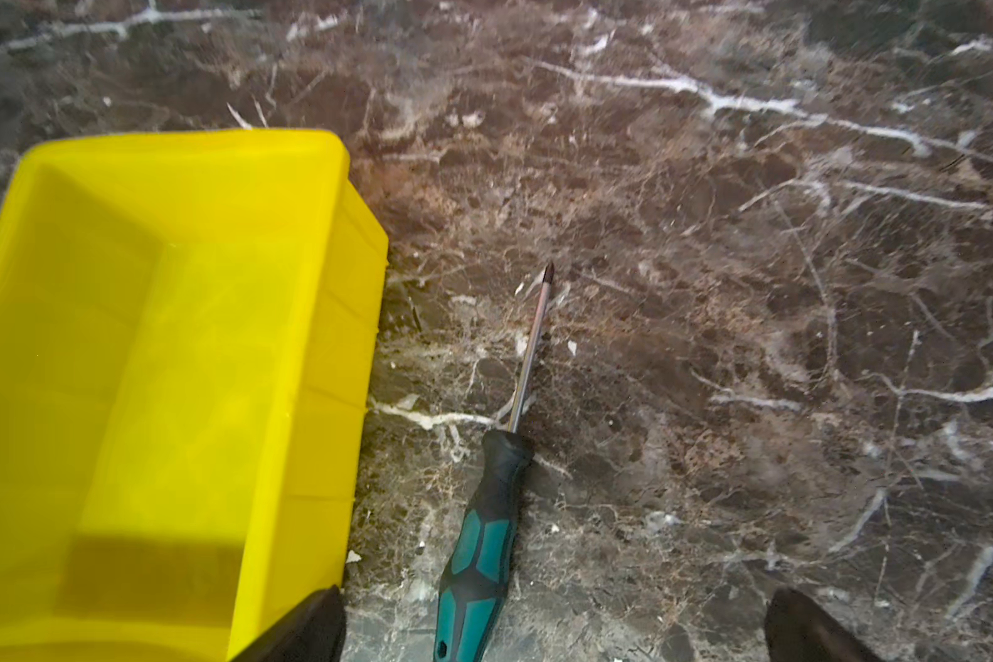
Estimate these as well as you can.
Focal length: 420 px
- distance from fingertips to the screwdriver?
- 10.9cm
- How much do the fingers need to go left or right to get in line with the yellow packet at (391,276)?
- yellow packet not visible
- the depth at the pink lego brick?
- not visible
